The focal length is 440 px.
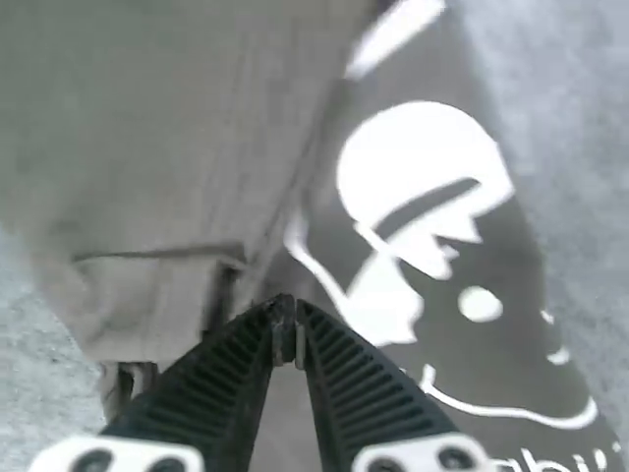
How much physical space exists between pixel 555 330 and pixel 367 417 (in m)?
0.088

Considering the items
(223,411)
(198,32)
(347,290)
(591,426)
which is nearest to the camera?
(223,411)

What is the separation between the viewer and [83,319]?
0.138m

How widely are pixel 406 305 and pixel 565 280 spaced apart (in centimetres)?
5.1

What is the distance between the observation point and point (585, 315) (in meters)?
0.143

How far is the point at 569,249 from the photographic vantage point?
0.433 feet

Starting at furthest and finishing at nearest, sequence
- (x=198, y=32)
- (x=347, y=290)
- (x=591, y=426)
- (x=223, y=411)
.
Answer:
(x=591, y=426)
(x=347, y=290)
(x=198, y=32)
(x=223, y=411)

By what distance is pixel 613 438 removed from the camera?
16.7cm

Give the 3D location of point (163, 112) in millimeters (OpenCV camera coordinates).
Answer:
(-42, -32, 116)

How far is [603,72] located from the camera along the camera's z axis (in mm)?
109

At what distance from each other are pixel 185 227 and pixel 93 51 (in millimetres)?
49

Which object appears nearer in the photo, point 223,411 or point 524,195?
point 223,411

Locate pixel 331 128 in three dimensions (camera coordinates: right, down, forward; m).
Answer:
(0.002, -0.027, 0.112)

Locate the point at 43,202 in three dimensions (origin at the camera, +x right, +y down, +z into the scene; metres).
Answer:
(-0.081, -0.010, 0.129)

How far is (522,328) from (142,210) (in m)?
0.118

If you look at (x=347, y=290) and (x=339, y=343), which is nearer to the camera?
(x=339, y=343)

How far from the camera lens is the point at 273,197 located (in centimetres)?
12.0

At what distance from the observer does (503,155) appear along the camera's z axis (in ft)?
0.387

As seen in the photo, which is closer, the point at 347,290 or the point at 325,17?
the point at 325,17

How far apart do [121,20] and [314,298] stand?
0.087m

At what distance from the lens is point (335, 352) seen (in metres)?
0.105

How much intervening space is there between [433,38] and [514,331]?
0.291 feet

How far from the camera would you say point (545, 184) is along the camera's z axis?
4.84 inches
